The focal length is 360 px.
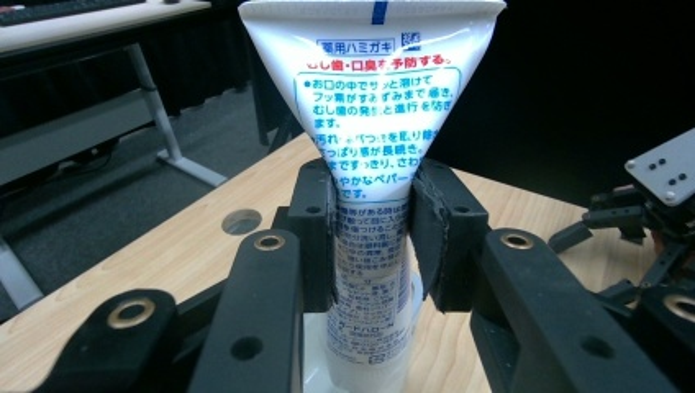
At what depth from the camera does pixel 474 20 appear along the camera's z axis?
90 millimetres

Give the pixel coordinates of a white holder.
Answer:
(317, 361)

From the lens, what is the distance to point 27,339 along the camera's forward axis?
0.331 meters

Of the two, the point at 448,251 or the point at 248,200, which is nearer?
the point at 448,251

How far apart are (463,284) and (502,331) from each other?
14 millimetres

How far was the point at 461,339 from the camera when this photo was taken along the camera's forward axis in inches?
12.30

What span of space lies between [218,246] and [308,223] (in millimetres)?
373

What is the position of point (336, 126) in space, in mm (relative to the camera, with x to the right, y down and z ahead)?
(-2, -18, 95)

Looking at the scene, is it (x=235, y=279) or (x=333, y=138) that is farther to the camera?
(x=333, y=138)

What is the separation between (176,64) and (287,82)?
233.1cm

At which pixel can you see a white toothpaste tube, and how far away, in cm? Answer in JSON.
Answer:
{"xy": [386, 105], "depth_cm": 9.4}

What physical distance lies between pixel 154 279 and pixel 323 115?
1.210 feet

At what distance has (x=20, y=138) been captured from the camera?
1290 millimetres

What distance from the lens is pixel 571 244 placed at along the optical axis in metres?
0.373

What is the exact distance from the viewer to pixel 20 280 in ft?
3.821

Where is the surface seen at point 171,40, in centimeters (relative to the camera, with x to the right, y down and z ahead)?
(-99.3, -88.7, 200.4)

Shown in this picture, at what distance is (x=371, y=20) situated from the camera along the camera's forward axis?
87mm

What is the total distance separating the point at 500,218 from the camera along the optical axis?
17.20 inches
